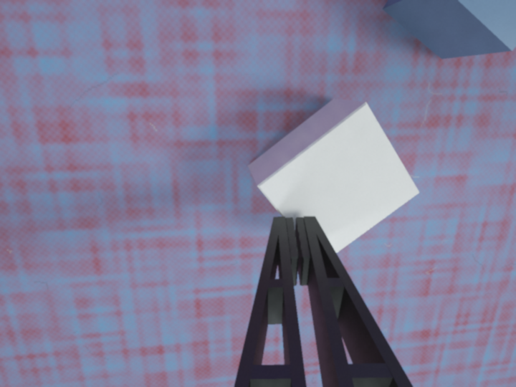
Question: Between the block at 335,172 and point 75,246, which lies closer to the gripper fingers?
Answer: Relative to the fingertips, the closer of the block at 335,172 and point 75,246 is the block at 335,172.

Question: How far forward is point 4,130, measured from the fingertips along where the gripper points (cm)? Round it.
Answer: Along the gripper's pointing direction, point 4,130 lies ahead of the fingertips by 2 cm.

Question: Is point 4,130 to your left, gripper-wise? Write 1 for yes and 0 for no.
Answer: 1

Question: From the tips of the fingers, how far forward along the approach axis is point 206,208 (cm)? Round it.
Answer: The gripper's remaining advance to be level with point 206,208 is 2 cm.

